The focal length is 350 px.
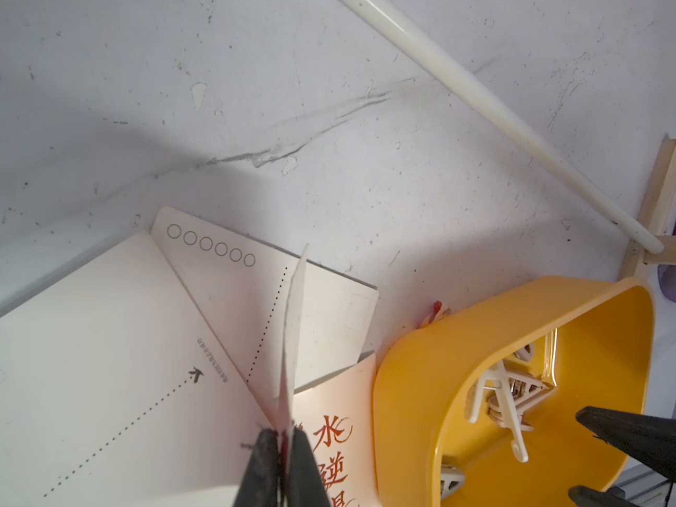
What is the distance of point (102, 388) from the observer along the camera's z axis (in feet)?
0.481

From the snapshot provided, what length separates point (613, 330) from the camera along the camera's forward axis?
0.328 metres

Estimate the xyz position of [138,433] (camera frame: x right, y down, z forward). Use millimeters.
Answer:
(-97, 82, 158)

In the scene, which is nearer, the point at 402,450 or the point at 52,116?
the point at 52,116

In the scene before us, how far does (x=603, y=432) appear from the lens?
0.744 ft

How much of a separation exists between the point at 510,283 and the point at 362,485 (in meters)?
0.192

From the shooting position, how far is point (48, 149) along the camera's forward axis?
12.5 cm

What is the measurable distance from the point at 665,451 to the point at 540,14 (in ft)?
0.917

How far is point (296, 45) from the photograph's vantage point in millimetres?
178

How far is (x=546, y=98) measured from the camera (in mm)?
305

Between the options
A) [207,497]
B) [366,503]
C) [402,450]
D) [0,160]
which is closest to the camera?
[0,160]

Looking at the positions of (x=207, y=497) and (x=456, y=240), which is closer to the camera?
(x=207, y=497)

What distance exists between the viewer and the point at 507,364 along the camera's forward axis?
32.2 centimetres

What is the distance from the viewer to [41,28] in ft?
0.388

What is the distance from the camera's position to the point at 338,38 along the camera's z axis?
191 millimetres

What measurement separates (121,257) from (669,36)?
0.540 meters

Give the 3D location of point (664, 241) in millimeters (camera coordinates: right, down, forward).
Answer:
(336, -12, 419)

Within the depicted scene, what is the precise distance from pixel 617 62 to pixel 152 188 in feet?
1.360

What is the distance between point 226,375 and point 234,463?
0.165 feet

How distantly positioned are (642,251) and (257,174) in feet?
1.448

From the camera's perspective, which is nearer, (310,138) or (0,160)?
(0,160)

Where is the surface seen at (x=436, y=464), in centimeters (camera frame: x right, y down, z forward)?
(4.7, 9.8, 18.3)

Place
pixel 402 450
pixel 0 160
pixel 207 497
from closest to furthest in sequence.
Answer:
pixel 0 160 → pixel 207 497 → pixel 402 450
